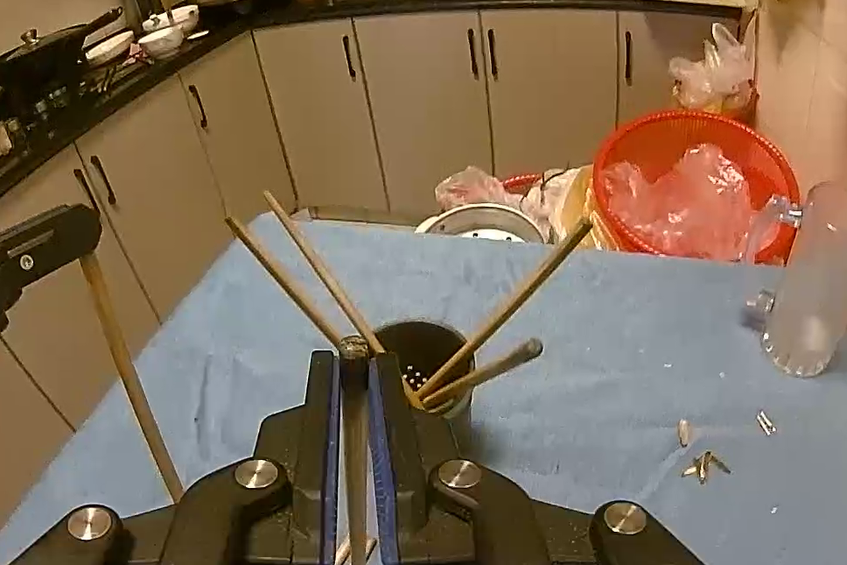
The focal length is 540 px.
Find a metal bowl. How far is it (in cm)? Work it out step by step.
Position in the image: (474, 220)
Opposite edges: (432, 216), (535, 225)
Apparent span = √((535 - 432)² + (225 - 216)²) = 103 px
Physical span ≈ 18.1 cm
Distance = focal length × physical span / apparent span = 540 × 18.1 / 103 = 94.9 cm
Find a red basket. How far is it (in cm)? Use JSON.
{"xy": [654, 141], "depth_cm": 77.6}
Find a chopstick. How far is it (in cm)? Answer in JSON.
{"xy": [498, 319], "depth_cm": 29.7}
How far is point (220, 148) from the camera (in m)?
1.545
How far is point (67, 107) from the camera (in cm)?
117.2
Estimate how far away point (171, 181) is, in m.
1.373
